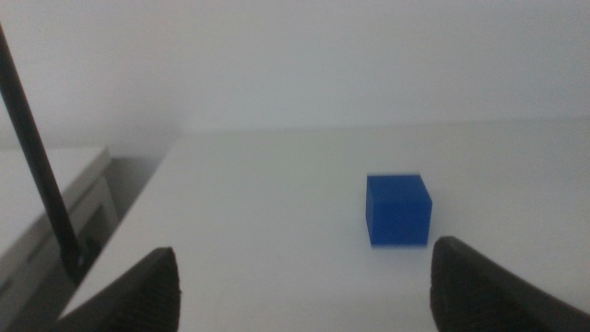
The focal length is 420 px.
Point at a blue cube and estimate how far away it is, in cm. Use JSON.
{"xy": [397, 211], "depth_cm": 36.9}
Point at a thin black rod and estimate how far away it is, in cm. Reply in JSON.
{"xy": [41, 175], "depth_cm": 42.6}
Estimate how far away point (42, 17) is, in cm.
58.2
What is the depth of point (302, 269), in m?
0.37
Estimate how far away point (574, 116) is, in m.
0.63
